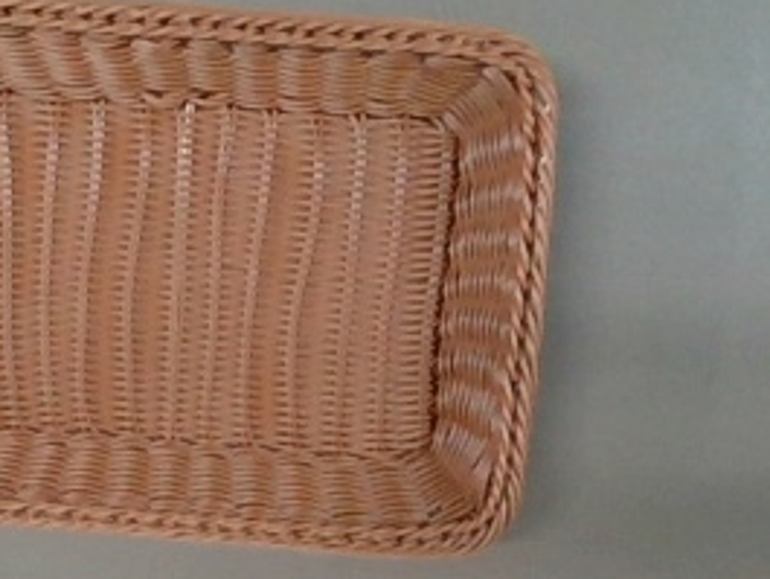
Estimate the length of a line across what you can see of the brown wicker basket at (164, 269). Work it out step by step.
Real size ≈ 24.3 cm
Opposite edges: (149, 530), (186, 8)
Size in the image = √((186 - 149)² + (530 - 8)²) = 523 px
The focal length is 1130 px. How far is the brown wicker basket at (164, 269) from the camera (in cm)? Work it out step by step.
Depth = focal length · real size / size in the image = 1130 · 24.3 / 523 = 52.5 cm
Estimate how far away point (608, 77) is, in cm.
56.0
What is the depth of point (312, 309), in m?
0.583
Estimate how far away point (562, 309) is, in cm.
58.0
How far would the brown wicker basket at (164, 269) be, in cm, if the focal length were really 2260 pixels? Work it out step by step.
Depth = focal length · real size / size in the image = 2260 · 24.3 / 523 = 105.0 cm
